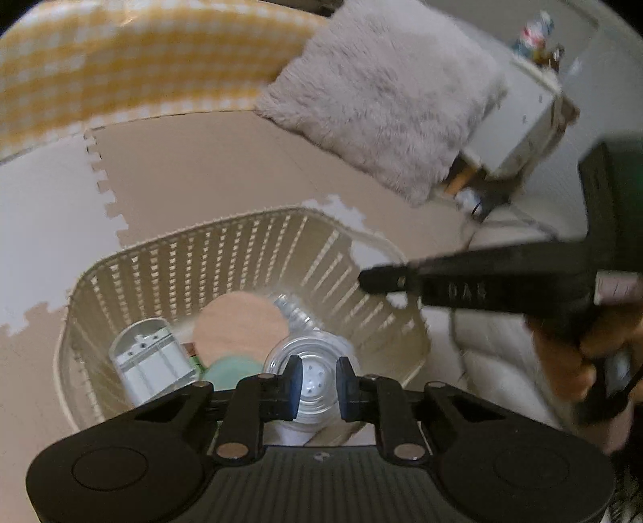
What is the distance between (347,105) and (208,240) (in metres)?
0.37

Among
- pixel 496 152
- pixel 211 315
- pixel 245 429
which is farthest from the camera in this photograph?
pixel 496 152

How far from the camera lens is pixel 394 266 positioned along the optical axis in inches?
7.16

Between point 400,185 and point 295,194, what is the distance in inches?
8.20

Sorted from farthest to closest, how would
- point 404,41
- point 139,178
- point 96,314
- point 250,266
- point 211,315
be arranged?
point 404,41
point 139,178
point 250,266
point 211,315
point 96,314

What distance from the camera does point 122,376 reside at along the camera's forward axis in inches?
6.00

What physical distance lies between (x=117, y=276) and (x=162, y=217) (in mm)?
159

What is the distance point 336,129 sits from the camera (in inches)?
17.31

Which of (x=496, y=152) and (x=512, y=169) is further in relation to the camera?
(x=512, y=169)

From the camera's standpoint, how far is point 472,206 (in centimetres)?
58.9

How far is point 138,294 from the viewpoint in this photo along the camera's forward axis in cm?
16.0

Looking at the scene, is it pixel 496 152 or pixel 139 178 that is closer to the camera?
pixel 139 178

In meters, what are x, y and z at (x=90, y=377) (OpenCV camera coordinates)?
(-0.107, 0.039, 0.104)

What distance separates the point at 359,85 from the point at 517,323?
409 mm

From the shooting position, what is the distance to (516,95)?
393 millimetres

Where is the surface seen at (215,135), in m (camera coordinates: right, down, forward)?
(-0.161, -0.240, 0.391)

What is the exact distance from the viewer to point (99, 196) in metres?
0.25

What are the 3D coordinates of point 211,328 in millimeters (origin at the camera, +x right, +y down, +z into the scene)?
(-75, 24, 194)

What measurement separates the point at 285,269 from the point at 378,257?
0.09 m

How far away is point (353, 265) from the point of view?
21.8 centimetres

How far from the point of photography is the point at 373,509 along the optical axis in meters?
0.04

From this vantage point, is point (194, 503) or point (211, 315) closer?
point (194, 503)

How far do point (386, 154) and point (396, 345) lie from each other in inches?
14.28
